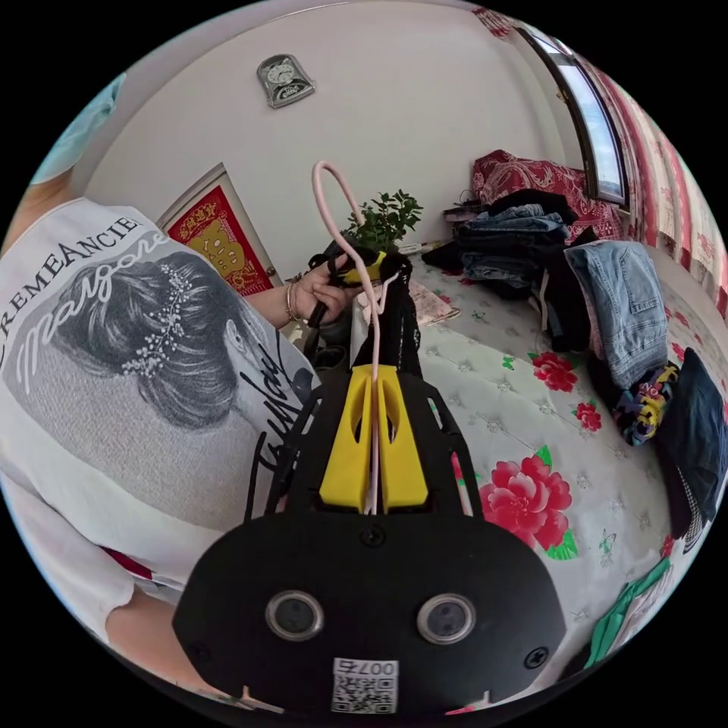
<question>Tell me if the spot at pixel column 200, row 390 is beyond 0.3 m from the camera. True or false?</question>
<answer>False.</answer>
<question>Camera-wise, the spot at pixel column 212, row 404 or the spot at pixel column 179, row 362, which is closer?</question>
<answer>The spot at pixel column 179, row 362.</answer>
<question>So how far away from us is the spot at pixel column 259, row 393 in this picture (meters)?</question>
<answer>0.199 m.</answer>
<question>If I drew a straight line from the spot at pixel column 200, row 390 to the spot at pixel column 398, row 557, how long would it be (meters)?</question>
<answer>0.173 m.</answer>
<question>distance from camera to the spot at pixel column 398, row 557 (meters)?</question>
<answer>0.039 m.</answer>
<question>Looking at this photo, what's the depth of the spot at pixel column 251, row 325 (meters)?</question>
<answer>0.219 m.</answer>
